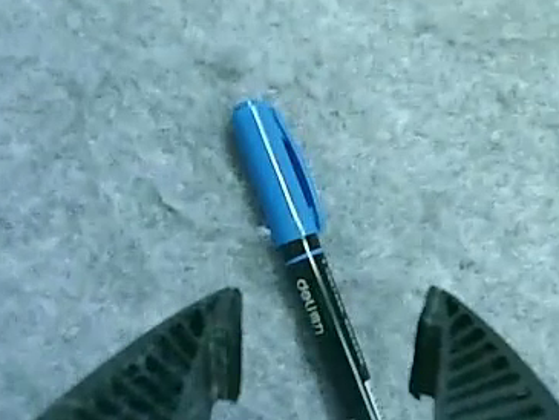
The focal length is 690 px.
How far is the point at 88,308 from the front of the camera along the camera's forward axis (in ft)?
0.616

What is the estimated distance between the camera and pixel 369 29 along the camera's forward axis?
0.667 feet

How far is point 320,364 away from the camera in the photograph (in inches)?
7.38

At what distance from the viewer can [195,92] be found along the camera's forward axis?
198 millimetres

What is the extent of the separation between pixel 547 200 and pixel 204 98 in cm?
10.3

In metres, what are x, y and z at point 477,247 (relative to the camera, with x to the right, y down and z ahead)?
(0.056, 0.011, 0.194)

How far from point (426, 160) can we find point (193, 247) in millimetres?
71

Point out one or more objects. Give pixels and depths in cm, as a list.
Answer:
- pen [281,170]: 18.5 cm

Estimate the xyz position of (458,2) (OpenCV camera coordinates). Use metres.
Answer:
(0.054, -0.063, 0.206)

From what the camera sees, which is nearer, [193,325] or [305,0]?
[193,325]

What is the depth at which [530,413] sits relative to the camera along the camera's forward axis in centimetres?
9.6

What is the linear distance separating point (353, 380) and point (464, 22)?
0.110 m

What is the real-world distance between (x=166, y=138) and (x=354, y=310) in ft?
0.234

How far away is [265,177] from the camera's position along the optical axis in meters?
0.185

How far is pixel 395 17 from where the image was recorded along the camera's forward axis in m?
0.204

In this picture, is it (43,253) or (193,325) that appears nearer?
(193,325)

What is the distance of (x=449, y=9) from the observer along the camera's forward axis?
205 mm

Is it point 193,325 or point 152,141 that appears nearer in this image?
point 193,325
